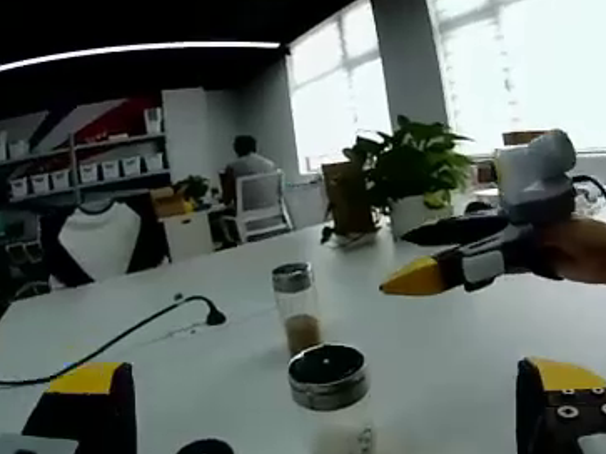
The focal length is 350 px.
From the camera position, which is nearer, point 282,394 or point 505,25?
point 282,394

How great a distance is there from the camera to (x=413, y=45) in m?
2.580

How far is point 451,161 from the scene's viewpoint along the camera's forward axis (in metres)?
0.924

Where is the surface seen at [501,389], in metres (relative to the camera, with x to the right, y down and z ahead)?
(0.206, 0.176, 0.300)

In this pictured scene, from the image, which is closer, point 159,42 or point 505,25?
point 505,25

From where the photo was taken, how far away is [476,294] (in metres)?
0.549

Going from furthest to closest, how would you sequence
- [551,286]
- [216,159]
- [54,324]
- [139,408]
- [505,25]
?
[216,159] > [505,25] > [54,324] > [551,286] > [139,408]

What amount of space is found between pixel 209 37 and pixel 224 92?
1466 millimetres

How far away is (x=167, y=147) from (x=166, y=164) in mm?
242

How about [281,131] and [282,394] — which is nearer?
[282,394]

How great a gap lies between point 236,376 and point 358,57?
346.0 cm

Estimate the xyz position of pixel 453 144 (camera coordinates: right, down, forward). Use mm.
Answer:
(433, -238, 932)

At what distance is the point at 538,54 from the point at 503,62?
0.960ft

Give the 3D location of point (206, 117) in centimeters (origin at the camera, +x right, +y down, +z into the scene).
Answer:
(-151.6, -166.8, 511.0)

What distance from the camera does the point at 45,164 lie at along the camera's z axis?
3.972 meters

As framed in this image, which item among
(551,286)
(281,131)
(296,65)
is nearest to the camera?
(551,286)

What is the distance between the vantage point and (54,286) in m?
0.941

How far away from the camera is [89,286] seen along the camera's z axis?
3.092 feet

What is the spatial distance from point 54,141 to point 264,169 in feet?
11.686

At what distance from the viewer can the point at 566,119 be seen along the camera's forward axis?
1.730 m

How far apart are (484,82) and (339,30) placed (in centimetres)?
185.6

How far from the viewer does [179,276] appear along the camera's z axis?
96.3 cm

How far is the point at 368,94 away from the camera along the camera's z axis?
3.258 metres
